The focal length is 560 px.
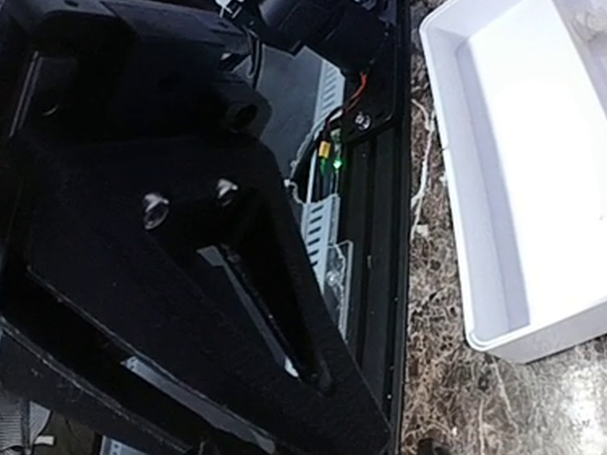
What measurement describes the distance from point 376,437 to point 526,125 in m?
0.289

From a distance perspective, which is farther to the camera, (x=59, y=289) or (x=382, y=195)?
(x=382, y=195)

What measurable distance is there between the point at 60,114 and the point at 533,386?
266 millimetres

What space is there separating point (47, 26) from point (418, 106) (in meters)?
0.391

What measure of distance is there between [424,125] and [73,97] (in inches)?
14.22

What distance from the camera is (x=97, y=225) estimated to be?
9.0cm

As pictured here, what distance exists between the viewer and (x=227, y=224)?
0.126 meters

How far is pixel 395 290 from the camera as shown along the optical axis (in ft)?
1.266

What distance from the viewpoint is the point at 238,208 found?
126 mm

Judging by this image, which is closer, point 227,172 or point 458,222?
point 227,172

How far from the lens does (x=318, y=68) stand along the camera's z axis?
600mm

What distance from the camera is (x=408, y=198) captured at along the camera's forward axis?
0.412 metres

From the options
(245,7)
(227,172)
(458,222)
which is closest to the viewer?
(227,172)

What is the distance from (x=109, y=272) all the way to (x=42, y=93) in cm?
3.5

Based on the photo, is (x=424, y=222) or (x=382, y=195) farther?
(x=382, y=195)

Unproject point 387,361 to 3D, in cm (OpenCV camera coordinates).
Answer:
(5.7, 9.1, 36.6)

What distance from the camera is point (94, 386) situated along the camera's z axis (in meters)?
0.101

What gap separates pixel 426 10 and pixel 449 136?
0.210 m

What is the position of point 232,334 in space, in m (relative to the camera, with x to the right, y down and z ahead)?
(-0.012, 0.019, 0.096)

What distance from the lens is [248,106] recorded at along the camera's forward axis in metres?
0.133

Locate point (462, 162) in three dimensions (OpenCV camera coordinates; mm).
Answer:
(98, -39, 331)

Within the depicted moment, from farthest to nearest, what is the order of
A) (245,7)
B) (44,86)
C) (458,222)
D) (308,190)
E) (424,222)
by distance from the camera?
(308,190) > (245,7) > (424,222) > (458,222) > (44,86)

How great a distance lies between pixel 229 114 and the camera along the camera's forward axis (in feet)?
0.416
